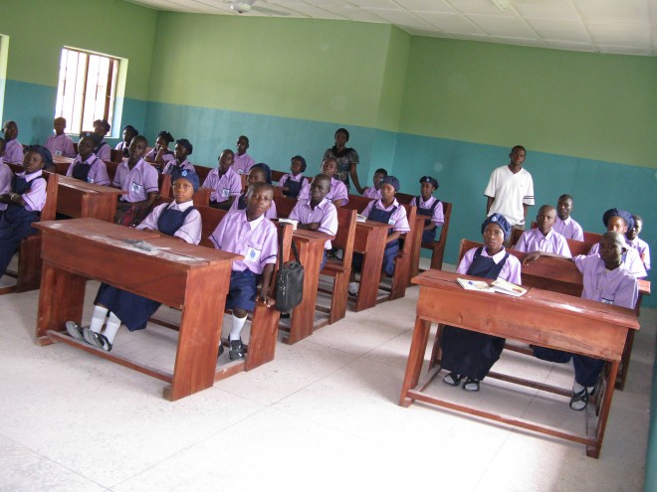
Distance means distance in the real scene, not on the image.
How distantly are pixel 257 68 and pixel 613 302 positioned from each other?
698cm

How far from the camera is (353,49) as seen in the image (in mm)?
9078

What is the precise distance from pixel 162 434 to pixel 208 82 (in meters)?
8.19

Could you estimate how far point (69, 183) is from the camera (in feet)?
18.2

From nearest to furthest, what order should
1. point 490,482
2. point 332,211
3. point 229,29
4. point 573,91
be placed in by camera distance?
1. point 490,482
2. point 332,211
3. point 573,91
4. point 229,29

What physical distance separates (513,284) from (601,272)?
93cm

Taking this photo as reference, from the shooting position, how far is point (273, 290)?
166 inches

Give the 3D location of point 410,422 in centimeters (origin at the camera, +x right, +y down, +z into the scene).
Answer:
(46, 99, 376)

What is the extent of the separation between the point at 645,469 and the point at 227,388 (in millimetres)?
2281

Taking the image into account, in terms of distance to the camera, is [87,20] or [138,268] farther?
[87,20]

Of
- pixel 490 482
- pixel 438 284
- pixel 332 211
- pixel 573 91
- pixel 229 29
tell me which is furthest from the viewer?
pixel 229 29

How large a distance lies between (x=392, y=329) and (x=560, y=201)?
2.23 metres

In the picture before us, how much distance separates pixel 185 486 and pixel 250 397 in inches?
40.7

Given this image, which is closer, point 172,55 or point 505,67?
point 505,67

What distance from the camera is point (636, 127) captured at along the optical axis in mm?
8258

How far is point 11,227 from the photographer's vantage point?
5020mm

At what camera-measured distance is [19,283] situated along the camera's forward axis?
5051 mm

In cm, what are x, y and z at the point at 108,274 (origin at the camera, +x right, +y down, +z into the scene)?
(-122, 16, 373)

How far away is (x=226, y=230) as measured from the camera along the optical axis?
4312mm

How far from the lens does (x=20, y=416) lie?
3.12 metres

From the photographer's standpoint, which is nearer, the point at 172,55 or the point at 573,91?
the point at 573,91

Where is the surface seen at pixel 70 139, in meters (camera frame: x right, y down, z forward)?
(-3.46, -1.42, 9.00)

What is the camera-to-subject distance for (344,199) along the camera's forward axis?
723 cm
